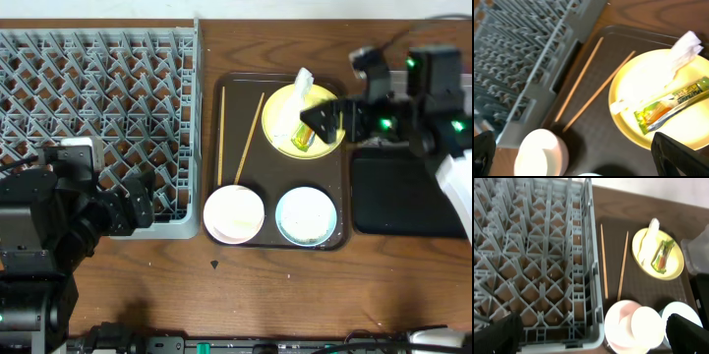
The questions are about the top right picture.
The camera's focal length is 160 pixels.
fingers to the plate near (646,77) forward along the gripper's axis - 206mm.
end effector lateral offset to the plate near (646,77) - 139mm to the right.
